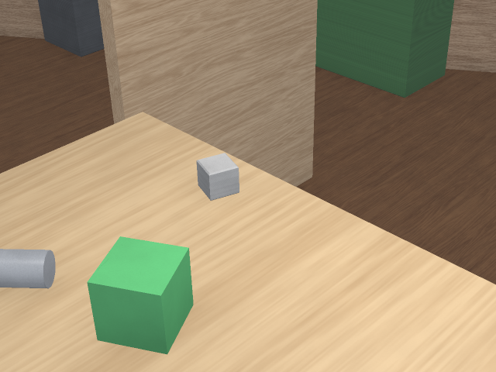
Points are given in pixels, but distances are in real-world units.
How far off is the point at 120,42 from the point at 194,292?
1004 millimetres

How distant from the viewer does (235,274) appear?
546mm

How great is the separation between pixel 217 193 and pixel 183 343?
0.17m

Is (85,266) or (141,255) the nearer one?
(141,255)

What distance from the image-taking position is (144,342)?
1.579 ft

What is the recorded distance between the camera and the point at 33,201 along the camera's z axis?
633mm

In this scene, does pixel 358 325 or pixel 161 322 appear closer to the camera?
pixel 161 322

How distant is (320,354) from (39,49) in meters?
2.67

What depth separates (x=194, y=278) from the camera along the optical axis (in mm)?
544

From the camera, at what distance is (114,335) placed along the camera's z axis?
0.49 metres

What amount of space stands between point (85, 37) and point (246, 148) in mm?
1241

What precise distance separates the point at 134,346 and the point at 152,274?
5.1cm

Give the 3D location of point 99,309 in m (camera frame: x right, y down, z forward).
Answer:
(-0.093, 0.077, 0.477)

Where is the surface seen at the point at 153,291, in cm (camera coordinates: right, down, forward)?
(-5.7, 6.4, 45.8)

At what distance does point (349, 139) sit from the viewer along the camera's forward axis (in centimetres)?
228.4

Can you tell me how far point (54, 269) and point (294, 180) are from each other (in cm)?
152.5

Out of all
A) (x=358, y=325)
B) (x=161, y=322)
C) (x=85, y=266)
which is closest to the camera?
(x=161, y=322)

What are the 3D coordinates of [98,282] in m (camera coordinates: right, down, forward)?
(-0.092, 0.059, 0.467)

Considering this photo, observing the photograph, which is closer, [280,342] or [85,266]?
[280,342]

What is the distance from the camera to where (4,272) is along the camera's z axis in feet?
1.72

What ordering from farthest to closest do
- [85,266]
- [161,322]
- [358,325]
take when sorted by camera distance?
[85,266] > [358,325] > [161,322]

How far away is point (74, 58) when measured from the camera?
9.331 feet

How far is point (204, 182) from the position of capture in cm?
62.7
